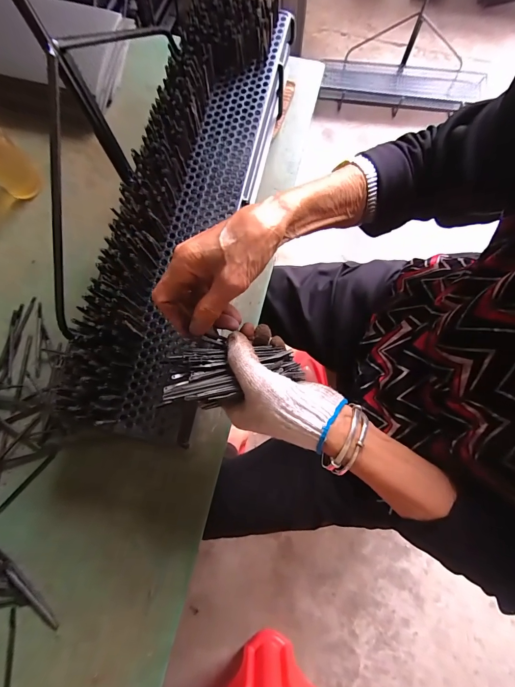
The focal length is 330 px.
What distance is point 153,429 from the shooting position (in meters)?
0.35

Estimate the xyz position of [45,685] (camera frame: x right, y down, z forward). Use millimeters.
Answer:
(-240, 390, 368)

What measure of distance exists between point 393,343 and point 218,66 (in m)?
0.42

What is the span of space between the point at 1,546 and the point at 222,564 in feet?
2.09

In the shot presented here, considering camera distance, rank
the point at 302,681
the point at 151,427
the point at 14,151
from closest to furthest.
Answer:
the point at 151,427, the point at 14,151, the point at 302,681

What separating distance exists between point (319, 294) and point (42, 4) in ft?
1.99

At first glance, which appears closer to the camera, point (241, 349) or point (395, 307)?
point (241, 349)

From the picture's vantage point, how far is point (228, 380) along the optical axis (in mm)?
296

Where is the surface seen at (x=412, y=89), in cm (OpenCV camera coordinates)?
(57.2, -93.5, 120.2)

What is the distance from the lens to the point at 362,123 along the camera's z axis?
1284 millimetres

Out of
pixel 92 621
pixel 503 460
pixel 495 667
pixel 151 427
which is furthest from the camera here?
pixel 495 667

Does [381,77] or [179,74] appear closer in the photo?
[179,74]

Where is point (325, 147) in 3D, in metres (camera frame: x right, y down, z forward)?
(0.281, -0.794, 1.328)

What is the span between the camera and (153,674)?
37.0 centimetres

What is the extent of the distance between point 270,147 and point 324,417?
0.45 m

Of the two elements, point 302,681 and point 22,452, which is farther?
point 302,681

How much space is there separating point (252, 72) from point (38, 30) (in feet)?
0.89

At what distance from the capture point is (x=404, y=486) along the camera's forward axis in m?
0.27

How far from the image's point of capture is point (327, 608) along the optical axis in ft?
2.96

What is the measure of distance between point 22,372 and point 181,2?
1295 mm

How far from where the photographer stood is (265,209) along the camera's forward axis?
0.892ft

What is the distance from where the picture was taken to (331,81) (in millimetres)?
1244

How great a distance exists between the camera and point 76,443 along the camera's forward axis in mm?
430
